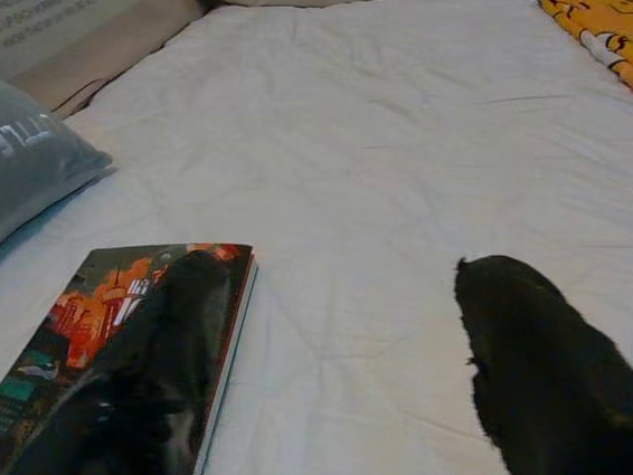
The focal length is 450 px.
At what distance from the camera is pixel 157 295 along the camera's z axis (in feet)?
0.26

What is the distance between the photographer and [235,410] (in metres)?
0.27

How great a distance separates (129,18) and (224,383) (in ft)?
2.58

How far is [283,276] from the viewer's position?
0.35 metres

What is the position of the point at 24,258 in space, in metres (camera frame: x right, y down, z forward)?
(-0.255, 0.019, 0.390)

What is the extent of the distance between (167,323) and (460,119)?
0.51m

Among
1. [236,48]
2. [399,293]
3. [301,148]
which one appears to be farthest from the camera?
[236,48]

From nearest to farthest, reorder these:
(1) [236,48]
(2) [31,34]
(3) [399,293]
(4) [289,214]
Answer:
(3) [399,293]
(4) [289,214]
(2) [31,34]
(1) [236,48]

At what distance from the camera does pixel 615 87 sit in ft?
1.79

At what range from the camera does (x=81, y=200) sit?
1.497ft

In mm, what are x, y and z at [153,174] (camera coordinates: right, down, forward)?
(-176, -67, 486)

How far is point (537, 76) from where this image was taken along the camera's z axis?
23.38 inches

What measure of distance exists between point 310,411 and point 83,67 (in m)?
0.68

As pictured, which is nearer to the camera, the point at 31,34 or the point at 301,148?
the point at 301,148

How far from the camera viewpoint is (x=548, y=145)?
465mm

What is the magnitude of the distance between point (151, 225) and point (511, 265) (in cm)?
37.7

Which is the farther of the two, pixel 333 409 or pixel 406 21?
pixel 406 21

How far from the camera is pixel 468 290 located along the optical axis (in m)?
0.10

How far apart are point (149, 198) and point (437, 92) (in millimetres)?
382

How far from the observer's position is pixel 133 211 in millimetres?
434

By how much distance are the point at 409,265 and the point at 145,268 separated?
0.20m

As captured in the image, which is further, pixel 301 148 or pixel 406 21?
pixel 406 21

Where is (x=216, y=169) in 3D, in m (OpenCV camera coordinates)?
(-0.107, -0.073, 0.484)
